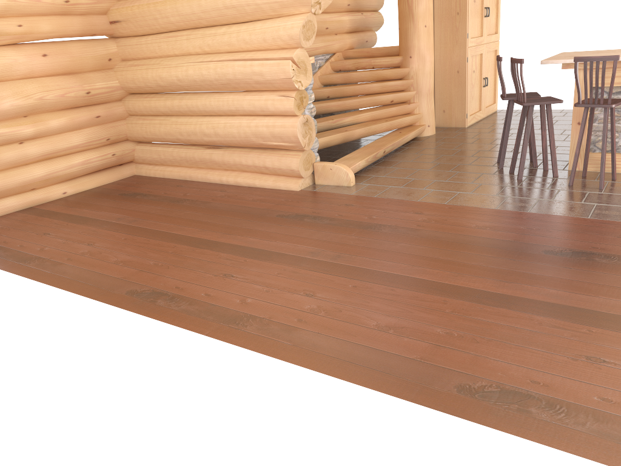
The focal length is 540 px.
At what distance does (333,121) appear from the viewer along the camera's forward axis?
784cm

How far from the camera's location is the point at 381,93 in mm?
8783

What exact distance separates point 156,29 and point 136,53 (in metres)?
0.53

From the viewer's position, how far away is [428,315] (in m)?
3.47

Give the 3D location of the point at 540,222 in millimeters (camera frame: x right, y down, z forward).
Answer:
(2059, -90, 4811)

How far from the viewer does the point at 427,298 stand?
3679 mm

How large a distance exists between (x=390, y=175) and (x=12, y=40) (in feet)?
16.2

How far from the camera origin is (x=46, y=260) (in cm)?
504

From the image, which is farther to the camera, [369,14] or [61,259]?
[369,14]

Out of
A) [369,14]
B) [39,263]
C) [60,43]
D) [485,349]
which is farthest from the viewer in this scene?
[369,14]

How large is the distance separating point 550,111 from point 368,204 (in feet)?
7.43

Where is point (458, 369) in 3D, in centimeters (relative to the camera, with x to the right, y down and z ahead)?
(80, 74, 290)

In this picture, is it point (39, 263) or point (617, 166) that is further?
point (617, 166)

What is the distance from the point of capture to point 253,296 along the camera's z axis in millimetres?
3950

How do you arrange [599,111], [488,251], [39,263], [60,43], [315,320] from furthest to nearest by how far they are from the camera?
[60,43] > [599,111] > [39,263] > [488,251] > [315,320]

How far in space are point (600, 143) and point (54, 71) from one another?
22.2ft

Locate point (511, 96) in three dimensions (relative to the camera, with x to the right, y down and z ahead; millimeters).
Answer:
(2400, -1633, 6421)

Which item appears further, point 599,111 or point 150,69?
point 150,69

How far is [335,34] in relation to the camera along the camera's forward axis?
8.90 m

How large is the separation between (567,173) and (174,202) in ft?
15.1

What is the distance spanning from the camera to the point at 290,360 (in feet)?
10.3

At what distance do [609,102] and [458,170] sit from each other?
6.15 feet

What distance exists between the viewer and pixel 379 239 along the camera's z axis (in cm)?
479
